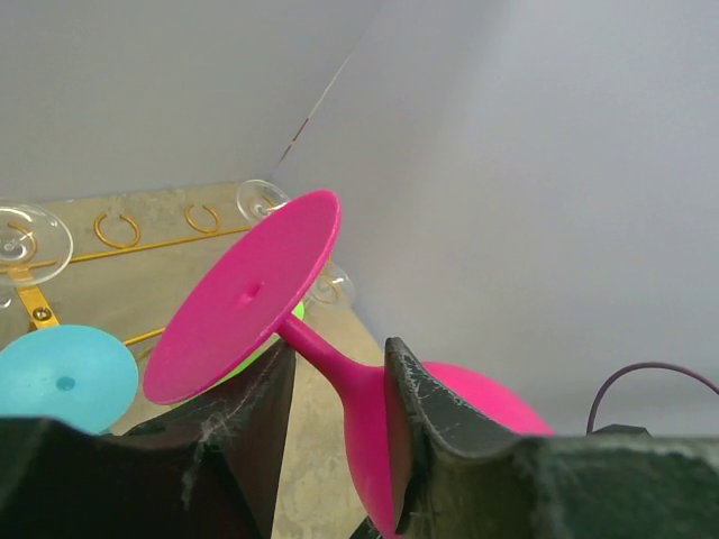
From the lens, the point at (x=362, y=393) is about 5.5 inches away.
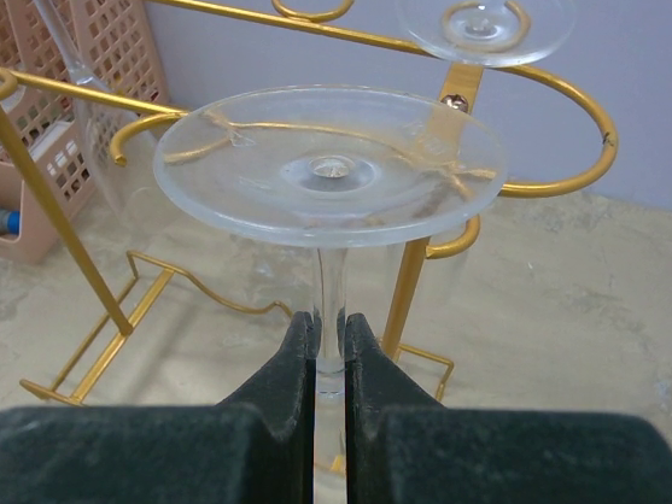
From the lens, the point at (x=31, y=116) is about 22.8 inches away.
